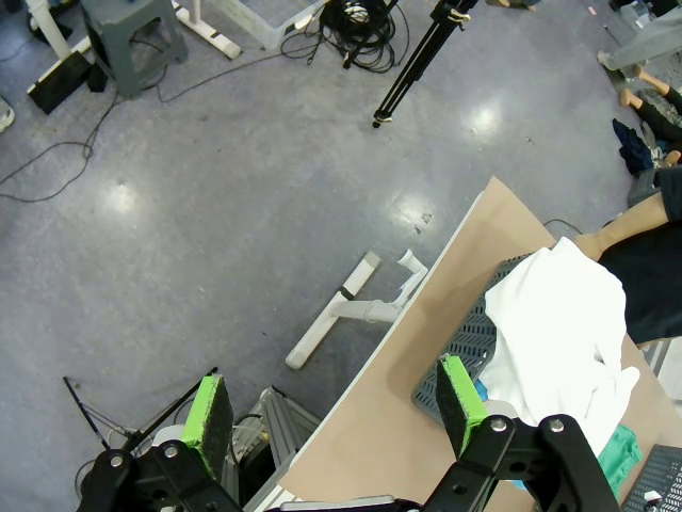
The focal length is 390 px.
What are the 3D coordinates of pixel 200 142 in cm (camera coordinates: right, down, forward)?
(-52.9, -44.5, 134.9)

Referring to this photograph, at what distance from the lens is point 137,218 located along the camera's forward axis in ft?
4.163

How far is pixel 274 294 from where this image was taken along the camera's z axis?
1369 mm

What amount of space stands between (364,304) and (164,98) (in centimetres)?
110.6

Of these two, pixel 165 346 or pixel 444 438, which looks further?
pixel 165 346

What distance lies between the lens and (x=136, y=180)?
1.277 meters

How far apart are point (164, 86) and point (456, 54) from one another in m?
1.384

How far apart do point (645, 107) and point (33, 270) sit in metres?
3.805

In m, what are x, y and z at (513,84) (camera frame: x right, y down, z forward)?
(0.924, -0.939, 1.776)

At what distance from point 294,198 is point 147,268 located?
0.600 metres

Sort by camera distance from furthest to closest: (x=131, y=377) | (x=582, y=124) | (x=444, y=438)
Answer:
(x=582, y=124) > (x=131, y=377) > (x=444, y=438)

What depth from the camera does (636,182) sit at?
6.518 feet

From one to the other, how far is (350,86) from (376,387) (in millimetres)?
1352

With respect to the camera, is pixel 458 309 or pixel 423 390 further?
pixel 458 309

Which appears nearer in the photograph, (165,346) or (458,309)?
(458,309)

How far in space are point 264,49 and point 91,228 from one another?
101.0cm

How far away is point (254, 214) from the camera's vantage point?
1376 millimetres

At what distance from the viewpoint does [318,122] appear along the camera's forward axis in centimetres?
147.1

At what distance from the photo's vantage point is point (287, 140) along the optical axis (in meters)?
1.433

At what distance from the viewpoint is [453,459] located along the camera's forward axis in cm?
55.4

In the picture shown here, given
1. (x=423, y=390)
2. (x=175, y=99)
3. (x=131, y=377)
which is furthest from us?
(x=175, y=99)

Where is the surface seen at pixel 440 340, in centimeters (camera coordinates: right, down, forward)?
(15.1, 12.1, 56.0)

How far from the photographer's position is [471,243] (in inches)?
23.16
